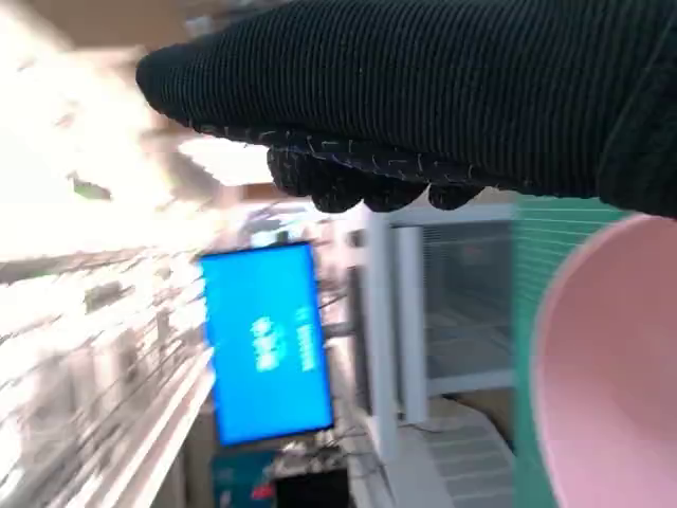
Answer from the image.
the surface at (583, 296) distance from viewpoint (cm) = 20
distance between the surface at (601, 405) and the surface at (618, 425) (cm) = 1
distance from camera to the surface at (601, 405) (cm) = 21
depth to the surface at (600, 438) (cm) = 21
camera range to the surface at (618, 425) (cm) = 21
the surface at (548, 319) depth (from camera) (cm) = 21
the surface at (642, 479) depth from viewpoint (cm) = 20
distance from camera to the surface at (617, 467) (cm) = 20
